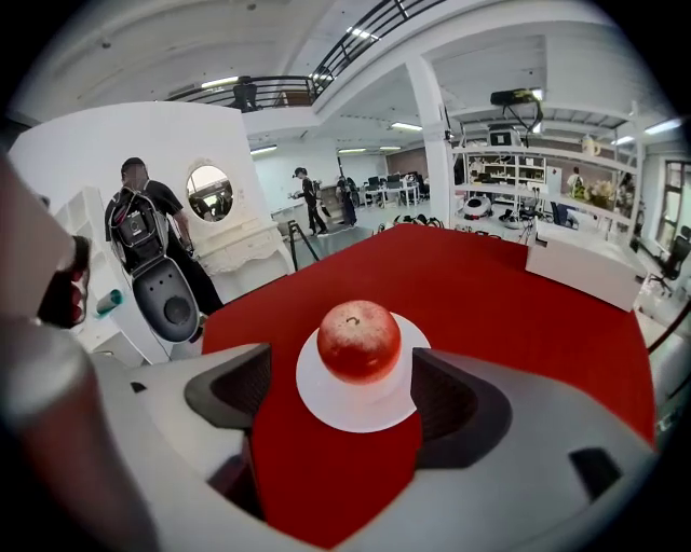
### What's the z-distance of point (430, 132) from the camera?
1.392 m.

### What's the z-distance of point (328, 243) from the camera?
3.223 m.

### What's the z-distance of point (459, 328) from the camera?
0.178 m.

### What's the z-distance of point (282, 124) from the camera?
2.436 m.

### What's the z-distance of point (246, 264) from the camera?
1.624 m.

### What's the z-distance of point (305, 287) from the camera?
0.349 m.

